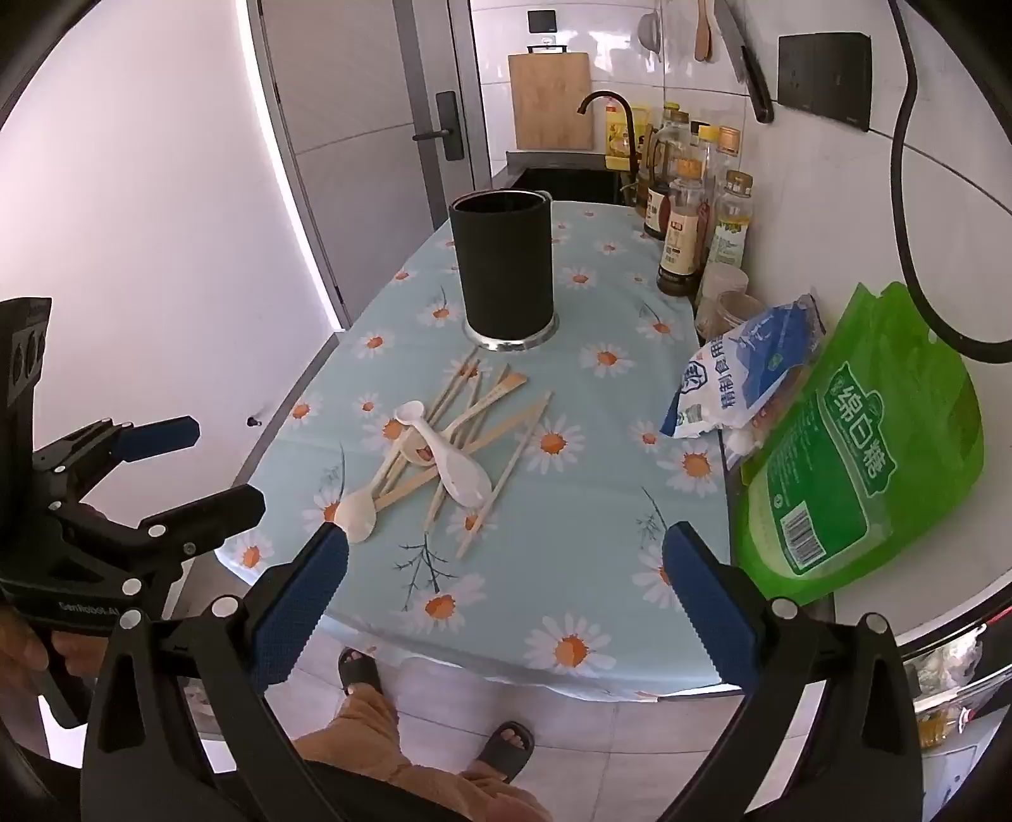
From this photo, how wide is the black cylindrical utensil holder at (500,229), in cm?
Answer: About 10.0 cm.
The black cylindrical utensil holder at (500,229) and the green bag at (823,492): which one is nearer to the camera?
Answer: Closer: the green bag
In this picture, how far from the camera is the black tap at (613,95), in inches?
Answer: About 30.1 in.
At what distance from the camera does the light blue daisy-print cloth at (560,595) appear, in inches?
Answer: Roughly 10.3 in from the viewpoint.
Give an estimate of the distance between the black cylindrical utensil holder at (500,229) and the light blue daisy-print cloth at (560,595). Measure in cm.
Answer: Roughly 32.3 cm.
